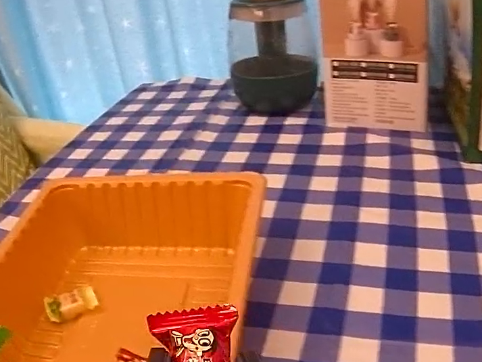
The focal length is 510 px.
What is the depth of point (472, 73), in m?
0.459
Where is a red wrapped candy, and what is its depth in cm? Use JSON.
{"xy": [197, 358], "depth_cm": 14.4}
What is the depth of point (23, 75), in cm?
142.5
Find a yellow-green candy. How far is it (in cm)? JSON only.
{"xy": [69, 301], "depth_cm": 41.8}
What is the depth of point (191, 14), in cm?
102.1
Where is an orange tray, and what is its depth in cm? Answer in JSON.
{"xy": [150, 185], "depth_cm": 45.8}
